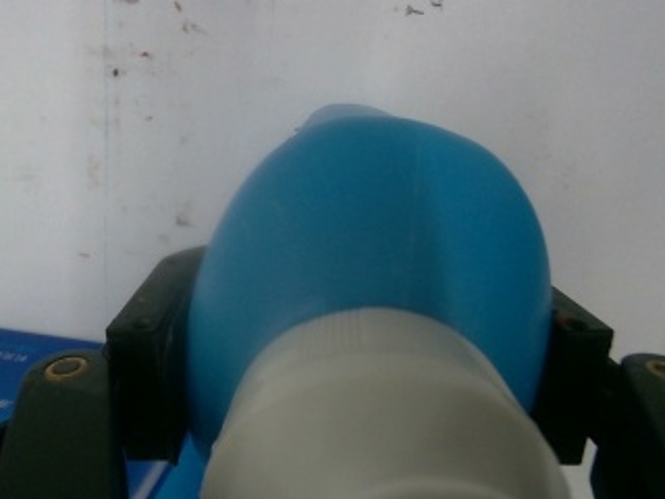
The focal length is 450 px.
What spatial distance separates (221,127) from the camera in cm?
21.3

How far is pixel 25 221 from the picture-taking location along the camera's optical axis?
218 mm

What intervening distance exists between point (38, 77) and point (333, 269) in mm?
206

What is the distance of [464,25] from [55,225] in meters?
0.220

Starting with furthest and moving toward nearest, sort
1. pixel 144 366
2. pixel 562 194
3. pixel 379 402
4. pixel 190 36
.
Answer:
pixel 562 194
pixel 190 36
pixel 144 366
pixel 379 402

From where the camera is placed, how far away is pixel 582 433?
8.6cm

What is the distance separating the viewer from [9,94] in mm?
202

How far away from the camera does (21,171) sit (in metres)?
0.212

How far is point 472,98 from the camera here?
0.215 meters

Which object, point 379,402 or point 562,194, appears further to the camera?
point 562,194

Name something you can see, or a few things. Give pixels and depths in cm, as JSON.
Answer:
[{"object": "white collar", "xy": [381, 414], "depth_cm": 5.0}, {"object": "blue bottle", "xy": [370, 258], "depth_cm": 7.7}]

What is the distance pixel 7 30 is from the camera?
7.69 inches

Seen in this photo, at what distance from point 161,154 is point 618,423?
20.4cm

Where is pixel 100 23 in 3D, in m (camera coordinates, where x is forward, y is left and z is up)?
(0.197, 0.106, 0.104)

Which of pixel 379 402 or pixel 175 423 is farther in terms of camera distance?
pixel 175 423

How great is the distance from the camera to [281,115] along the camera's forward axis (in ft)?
0.698

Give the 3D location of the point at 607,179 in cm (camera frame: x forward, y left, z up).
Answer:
(22.7, -13.0, 3.3)

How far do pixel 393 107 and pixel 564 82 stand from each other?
0.254ft
